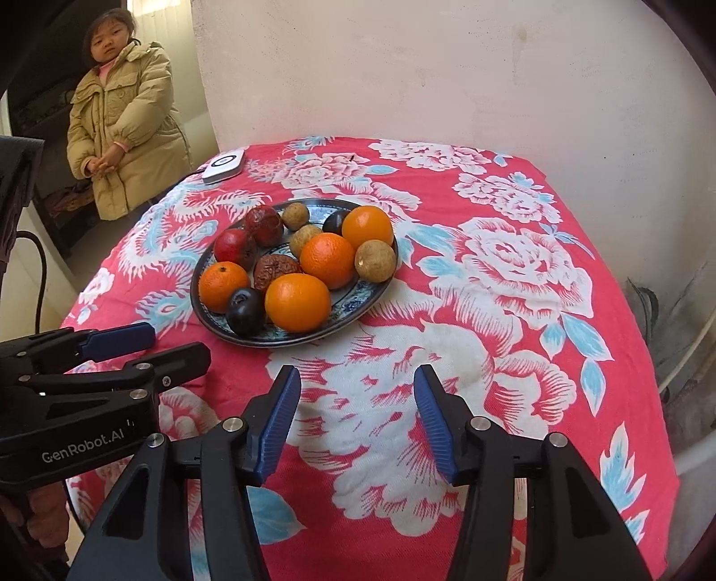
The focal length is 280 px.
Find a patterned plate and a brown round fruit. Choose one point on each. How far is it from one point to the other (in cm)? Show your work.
Patterned plate: at (356, 297), depth ≈ 16.4 cm
Brown round fruit: at (376, 259), depth ≈ 14.6 cm
Gap in the image plane ≈ 2.3 cm
Depth gap = 16.4 - 14.6 = 1.8 cm
Distance = sqrt(gap in the image plane^2 + depth gap^2) = sqrt(2.3^2 + 1.8^2) = 2.9 cm
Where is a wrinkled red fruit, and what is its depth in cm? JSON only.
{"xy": [264, 225], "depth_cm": 18.9}
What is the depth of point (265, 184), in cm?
29.8
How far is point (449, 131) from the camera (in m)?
0.35
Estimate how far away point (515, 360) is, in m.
0.14
